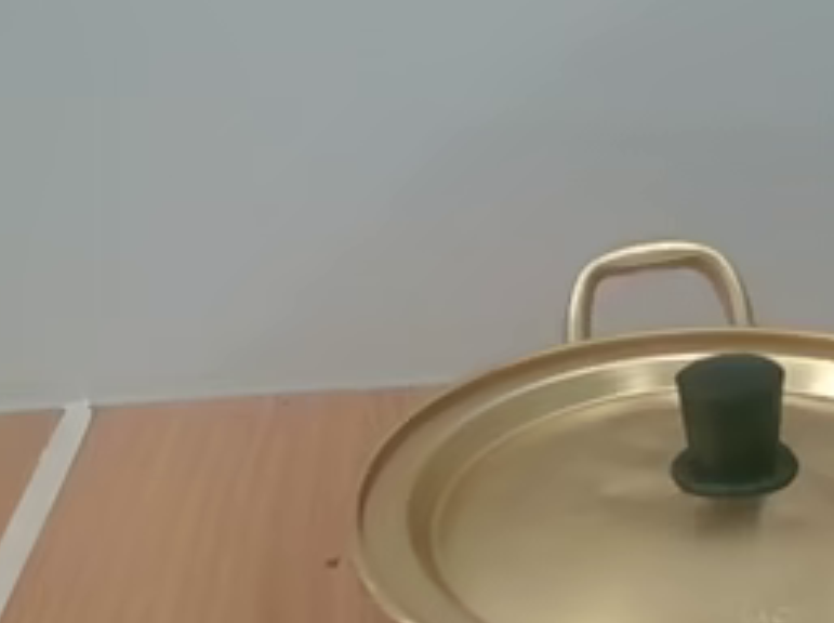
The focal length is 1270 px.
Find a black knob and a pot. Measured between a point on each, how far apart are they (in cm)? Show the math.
Black knob: pixel (735, 459), depth: about 27.9 cm
Pot: pixel (777, 575), depth: about 25.9 cm
Gap across the image: about 2.5 cm
Depth gap = 27.9 - 25.9 = 2.0 cm
Straight-line distance = sqrt(gap across the image^2 + depth gap^2) = sqrt(2.5^2 + 2.0^2) = 3.2 cm
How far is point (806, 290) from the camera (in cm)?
49.2
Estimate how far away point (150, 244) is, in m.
0.461
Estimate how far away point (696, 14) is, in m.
0.434
